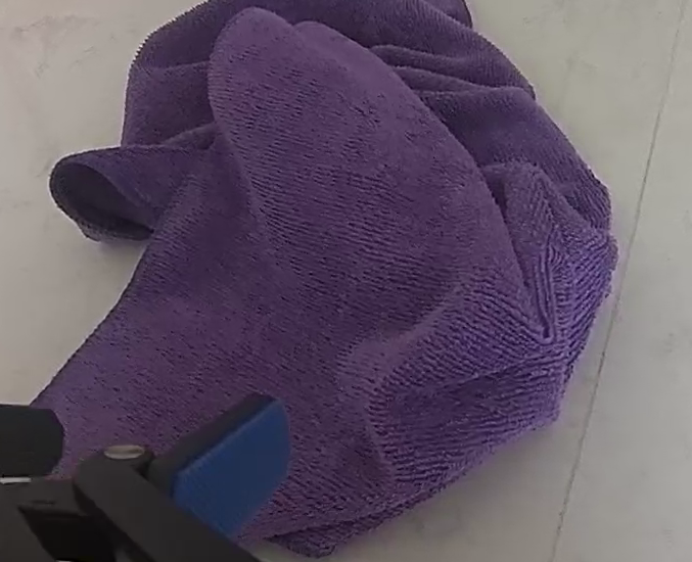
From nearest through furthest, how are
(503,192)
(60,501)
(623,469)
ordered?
(60,501), (623,469), (503,192)

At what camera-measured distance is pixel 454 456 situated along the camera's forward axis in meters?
0.220

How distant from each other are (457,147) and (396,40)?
4.11 inches

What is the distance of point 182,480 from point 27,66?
42.0 cm

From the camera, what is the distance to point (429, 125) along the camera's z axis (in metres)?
0.260

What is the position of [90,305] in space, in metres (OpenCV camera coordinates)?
(-0.107, 0.011, 0.303)

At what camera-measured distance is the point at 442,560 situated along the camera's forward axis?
20.9 cm

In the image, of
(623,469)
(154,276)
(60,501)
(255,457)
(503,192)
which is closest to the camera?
(60,501)

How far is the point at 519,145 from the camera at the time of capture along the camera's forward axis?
0.938 feet

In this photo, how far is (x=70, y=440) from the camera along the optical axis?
0.266 meters

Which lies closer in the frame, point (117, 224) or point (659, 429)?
point (659, 429)

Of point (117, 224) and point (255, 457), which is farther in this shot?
point (117, 224)

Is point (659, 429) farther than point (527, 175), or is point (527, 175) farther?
point (527, 175)

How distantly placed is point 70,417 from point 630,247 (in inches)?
8.47

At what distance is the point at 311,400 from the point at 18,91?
0.297m

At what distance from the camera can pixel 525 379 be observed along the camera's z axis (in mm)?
222

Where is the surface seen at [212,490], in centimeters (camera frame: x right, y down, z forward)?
(-1.9, 2.8, 9.9)

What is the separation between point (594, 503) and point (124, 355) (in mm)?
176

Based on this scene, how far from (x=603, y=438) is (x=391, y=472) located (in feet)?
0.211

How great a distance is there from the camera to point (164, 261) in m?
0.298

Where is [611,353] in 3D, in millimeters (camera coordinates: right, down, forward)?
(84, 24, 232)

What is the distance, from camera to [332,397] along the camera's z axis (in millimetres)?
247

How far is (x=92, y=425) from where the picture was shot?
268mm
